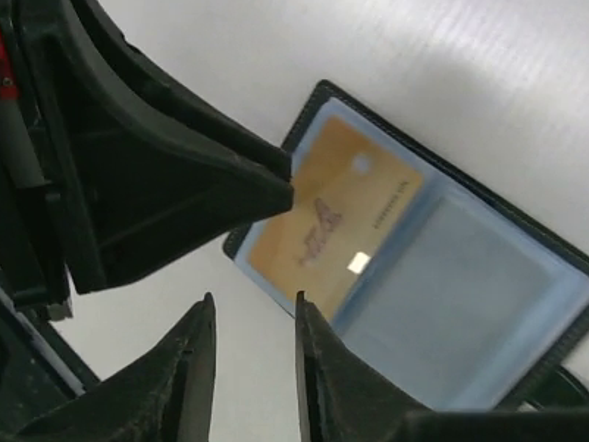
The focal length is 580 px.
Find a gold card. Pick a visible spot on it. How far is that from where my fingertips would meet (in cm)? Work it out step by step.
Where the fingertips would meet: at (255, 314), depth ≈ 14.9 cm
Gold card: at (354, 190), depth ≈ 26.0 cm
Forward = object depth - fingertip depth = 26.0 - 14.9 = 11.1 cm
Right of the fingertips ≈ 4.0 cm
Down from the fingertips ≈ -4.1 cm
Distance = √(forward² + right² + down²) = √(11.1² + 4.0² + (-4.1)²) = 12.5 cm
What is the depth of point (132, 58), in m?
0.183
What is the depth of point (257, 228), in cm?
28.9
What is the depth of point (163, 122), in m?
0.173
